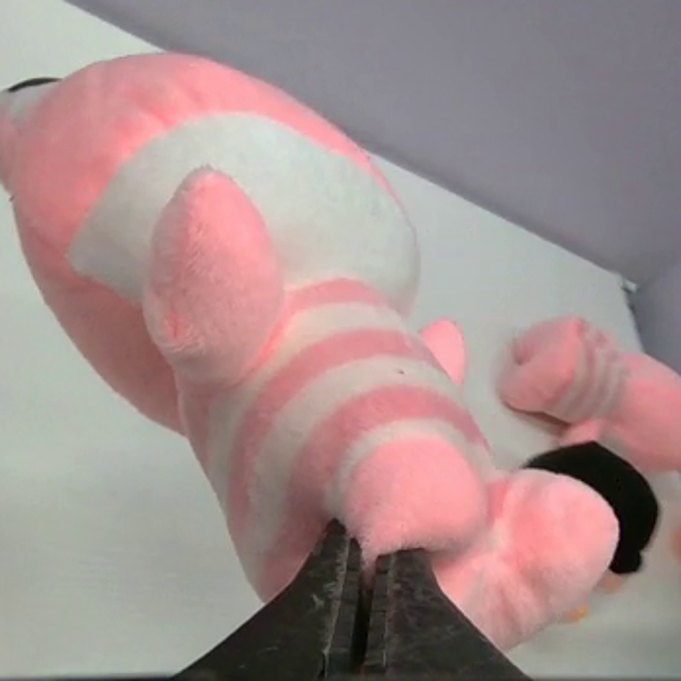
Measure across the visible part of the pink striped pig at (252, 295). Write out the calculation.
Real size ≈ 14.7 cm
Opposite edges: (95, 65), (479, 627)
Apparent size = sqrt((479 - 95)^2 + (627 - 65)^2) = 681 px
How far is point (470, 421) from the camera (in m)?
0.16
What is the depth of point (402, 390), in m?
0.15
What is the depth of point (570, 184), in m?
0.77
